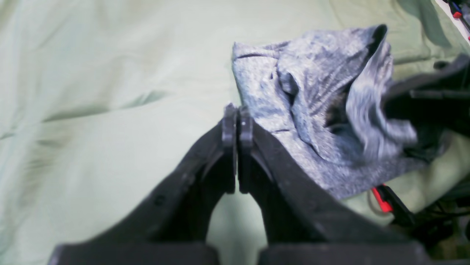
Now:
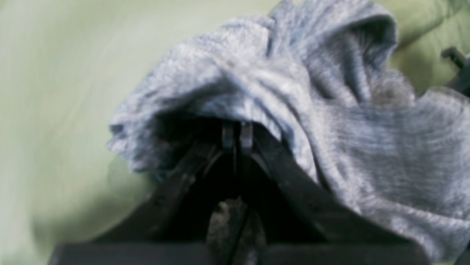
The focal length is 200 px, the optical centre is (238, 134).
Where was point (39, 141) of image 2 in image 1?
[184, 56]
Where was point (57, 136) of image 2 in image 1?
[191, 56]
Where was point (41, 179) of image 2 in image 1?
[182, 69]
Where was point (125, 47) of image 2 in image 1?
[225, 30]
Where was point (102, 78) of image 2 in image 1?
[213, 40]
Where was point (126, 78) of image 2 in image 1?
[223, 42]
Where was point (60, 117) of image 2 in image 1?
[193, 50]
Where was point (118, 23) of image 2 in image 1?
[224, 21]
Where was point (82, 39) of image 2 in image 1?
[208, 24]
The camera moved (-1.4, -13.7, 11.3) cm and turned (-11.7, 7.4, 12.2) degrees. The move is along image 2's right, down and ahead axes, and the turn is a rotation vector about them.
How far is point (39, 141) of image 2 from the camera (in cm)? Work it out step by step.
Match in image 1: (184, 56)
Lens distortion: small
Without the rotation = (184, 56) rotated by (11.7, -7.4, -12.2) degrees = (125, 18)
Parallax in y = 18 - 141 = -123 px
Pixels from centre = 18 - 134 = -116 px
Depth = (focal length * move down - pixels from centre * move ahead) / parallax = (200 * (-13.7) - (-116) * 11.3) / (-123) = (-2740 - (-1310.8)) / (-123) = -1429.2 / (-123) = 11.6 cm
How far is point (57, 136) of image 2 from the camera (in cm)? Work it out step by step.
Match in image 1: (191, 56)
Lens distortion: small
Without the rotation = (191, 56) rotated by (11.7, -7.4, -12.2) degrees = (133, 16)
Parallax in y = 16 - 136 = -120 px
Pixels from centre = 16 - 134 = -118 px
Depth = (focal length * move down - pixels from centre * move ahead) / parallax = (200 * (-13.7) - (-118) * 11.3) / (-120) = (-2740 - (-1333.4)) / (-120) = -1406.6 / (-120) = 11.7 cm
